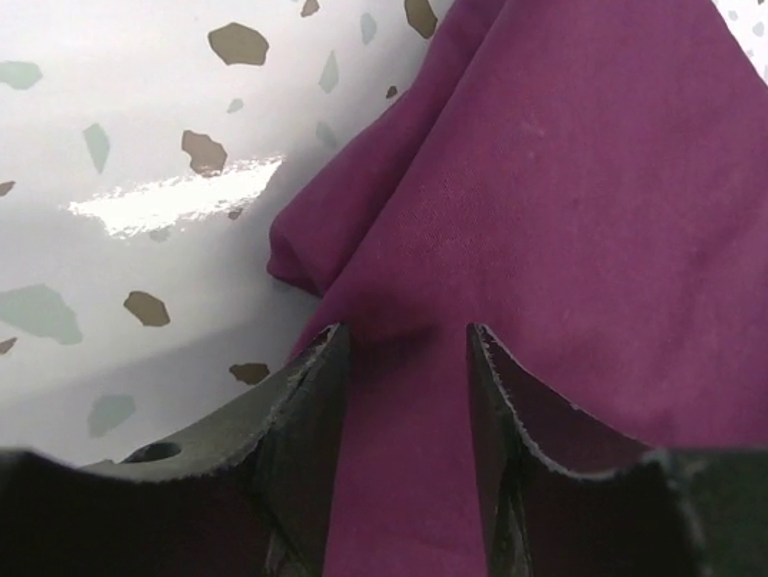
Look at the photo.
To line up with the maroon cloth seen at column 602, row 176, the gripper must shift right.
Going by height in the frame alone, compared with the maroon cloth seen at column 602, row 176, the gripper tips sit lower.
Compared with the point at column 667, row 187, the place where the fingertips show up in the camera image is lower.
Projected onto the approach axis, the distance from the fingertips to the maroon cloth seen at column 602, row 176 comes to 60 mm.
